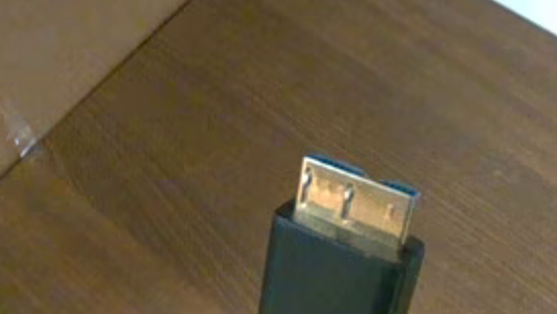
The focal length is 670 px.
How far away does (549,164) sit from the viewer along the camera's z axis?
1.982 ft

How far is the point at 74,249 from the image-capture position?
0.608 m

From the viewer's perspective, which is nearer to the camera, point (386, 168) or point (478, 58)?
point (386, 168)

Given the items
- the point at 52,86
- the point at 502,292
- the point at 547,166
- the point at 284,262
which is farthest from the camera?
the point at 52,86

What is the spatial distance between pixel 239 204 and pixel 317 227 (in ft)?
1.759

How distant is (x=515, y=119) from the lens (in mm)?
631

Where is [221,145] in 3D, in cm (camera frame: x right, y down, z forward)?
(-5.4, -0.9, 64.7)

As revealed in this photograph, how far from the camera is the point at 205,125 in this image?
0.659 metres

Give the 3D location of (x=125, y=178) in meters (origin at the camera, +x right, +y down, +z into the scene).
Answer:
(-0.144, 0.022, 0.639)

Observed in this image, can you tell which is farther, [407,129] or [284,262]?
[407,129]

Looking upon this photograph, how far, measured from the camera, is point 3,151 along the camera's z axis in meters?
0.637

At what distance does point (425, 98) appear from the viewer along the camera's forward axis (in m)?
0.651

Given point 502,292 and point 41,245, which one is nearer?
point 502,292

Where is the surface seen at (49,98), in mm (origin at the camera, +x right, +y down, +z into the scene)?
(-216, -54, 649)

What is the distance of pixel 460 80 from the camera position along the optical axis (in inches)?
25.88

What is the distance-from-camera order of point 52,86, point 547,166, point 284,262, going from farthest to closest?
point 52,86 > point 547,166 > point 284,262

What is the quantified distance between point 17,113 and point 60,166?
6.3 centimetres

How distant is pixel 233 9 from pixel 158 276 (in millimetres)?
303

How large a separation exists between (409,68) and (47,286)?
40.1 cm

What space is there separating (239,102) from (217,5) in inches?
5.03

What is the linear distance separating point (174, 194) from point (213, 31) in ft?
0.625

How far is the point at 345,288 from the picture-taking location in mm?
79

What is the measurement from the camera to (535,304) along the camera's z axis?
21.30 inches
